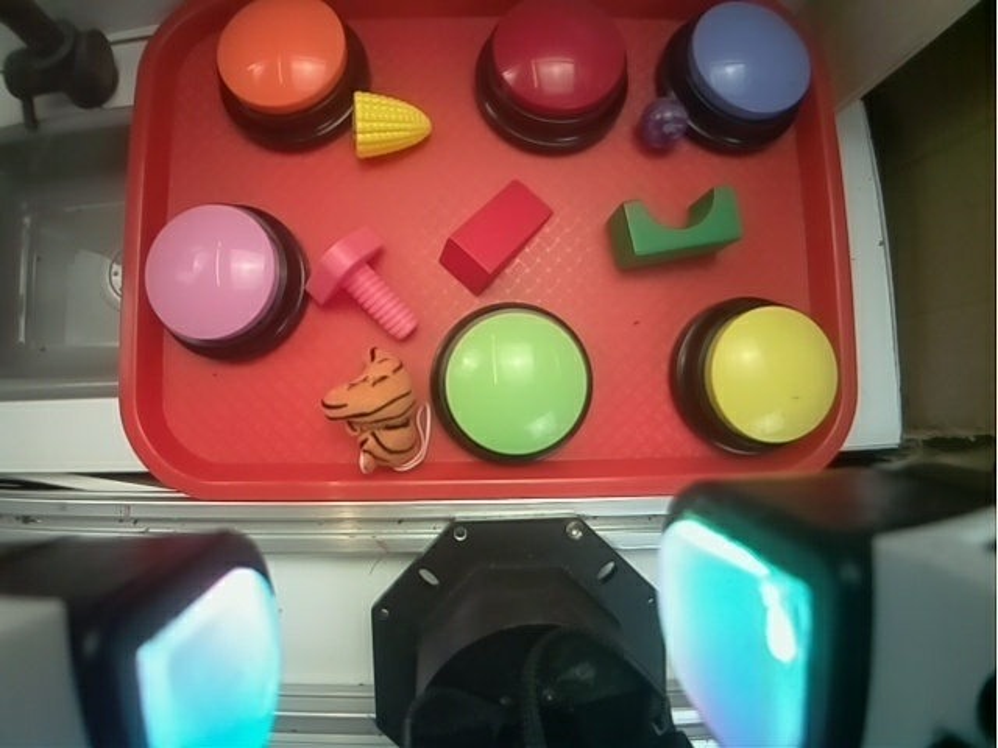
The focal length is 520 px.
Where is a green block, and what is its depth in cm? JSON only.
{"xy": [674, 232], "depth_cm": 26.2}
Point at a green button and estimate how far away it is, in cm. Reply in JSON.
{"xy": [512, 382], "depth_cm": 25.5}
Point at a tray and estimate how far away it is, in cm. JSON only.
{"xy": [499, 466], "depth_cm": 28.2}
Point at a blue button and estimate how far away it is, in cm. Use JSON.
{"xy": [749, 59], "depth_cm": 26.2}
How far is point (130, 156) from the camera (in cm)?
27.9
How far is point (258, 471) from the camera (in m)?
0.279
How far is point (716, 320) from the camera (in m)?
0.273
